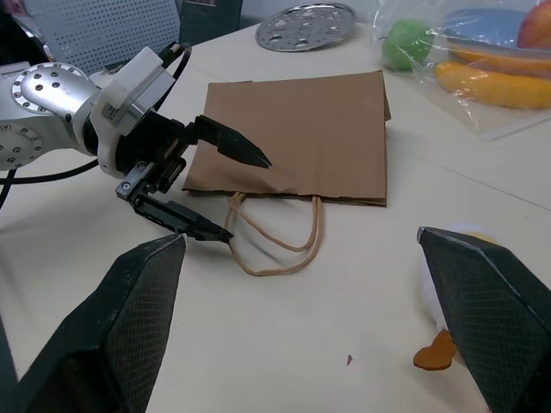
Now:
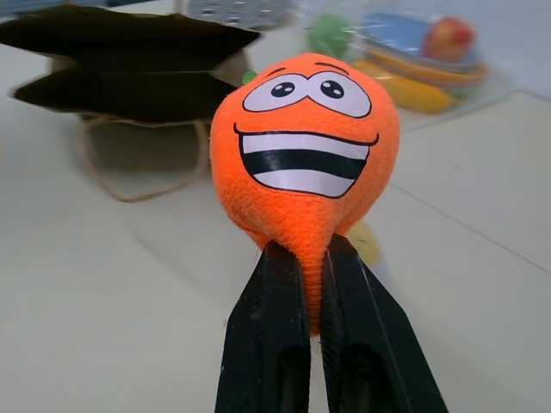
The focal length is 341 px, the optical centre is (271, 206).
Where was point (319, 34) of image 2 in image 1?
[396, 42]
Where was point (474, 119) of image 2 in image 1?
out of view
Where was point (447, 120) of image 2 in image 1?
out of view
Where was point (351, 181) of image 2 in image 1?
moved
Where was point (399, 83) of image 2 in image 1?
[498, 80]
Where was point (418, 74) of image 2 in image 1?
[521, 67]
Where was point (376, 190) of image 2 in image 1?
moved
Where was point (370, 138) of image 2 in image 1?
moved
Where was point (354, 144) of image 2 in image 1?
moved
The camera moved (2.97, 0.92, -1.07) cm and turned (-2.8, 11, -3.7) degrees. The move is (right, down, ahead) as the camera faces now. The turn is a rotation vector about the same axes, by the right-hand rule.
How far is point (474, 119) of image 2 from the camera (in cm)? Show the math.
Same point in image 1: out of view, so can't triangulate
Estimated depth: about 46.5 cm
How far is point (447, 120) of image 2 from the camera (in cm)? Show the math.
Same point in image 1: out of view, so can't triangulate
Estimated depth: about 45.2 cm
